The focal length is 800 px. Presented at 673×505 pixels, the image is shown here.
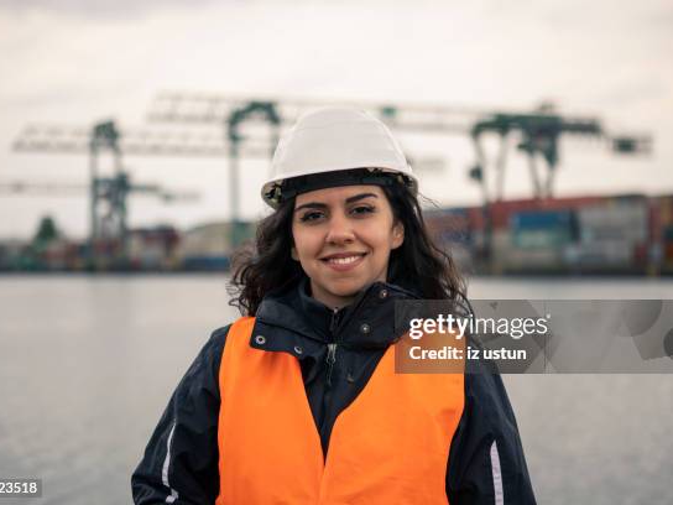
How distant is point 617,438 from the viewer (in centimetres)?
594

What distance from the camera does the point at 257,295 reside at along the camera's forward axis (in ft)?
7.23

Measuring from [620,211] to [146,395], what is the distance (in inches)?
1471

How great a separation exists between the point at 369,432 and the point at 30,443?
471cm

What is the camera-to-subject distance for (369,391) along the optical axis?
1.67 metres

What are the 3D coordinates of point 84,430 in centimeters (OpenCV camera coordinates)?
(-196, 139, 618)

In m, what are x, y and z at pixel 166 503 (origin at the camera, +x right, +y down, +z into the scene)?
(-0.38, 0.56, 1.77)

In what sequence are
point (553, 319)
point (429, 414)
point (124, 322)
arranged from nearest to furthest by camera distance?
point (429, 414)
point (553, 319)
point (124, 322)

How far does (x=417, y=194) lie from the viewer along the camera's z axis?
2079mm

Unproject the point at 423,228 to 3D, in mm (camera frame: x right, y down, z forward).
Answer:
(228, -63, 2085)

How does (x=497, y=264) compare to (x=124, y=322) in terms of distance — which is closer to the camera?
(x=124, y=322)

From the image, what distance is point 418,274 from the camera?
208cm

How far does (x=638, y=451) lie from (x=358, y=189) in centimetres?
445

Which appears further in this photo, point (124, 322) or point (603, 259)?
point (603, 259)

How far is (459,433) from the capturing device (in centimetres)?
168

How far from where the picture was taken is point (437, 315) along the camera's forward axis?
6.15 feet

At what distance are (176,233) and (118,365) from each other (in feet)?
184

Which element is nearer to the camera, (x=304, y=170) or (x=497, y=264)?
(x=304, y=170)

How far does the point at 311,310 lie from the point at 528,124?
140ft

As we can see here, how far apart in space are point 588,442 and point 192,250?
196 feet

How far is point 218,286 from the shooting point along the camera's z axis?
37714 millimetres

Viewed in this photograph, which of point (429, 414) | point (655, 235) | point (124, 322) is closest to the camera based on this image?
point (429, 414)

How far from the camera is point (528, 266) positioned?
1728 inches
